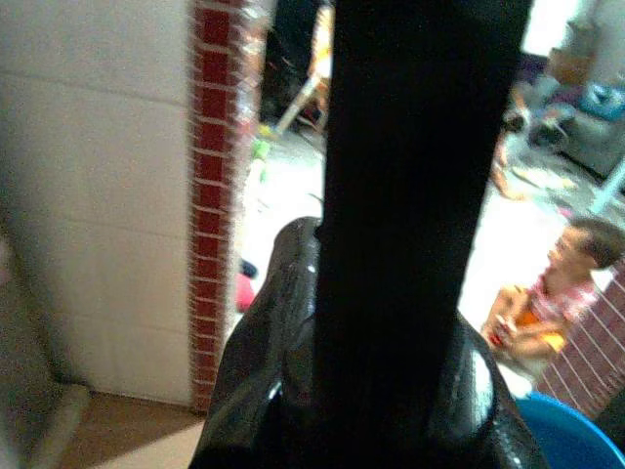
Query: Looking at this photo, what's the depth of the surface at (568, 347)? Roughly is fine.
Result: That's 105 centimeters.
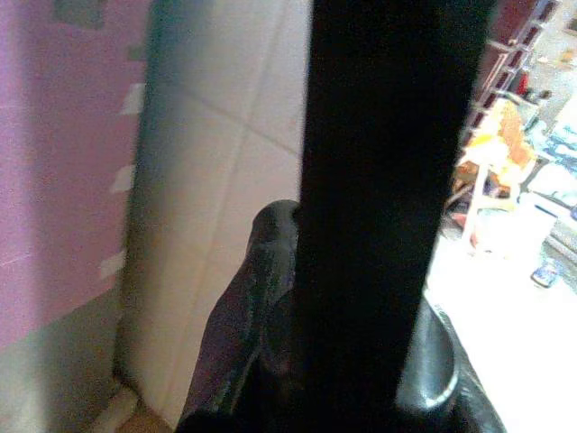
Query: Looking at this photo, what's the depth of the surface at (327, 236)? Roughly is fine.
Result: That's 5 centimeters.
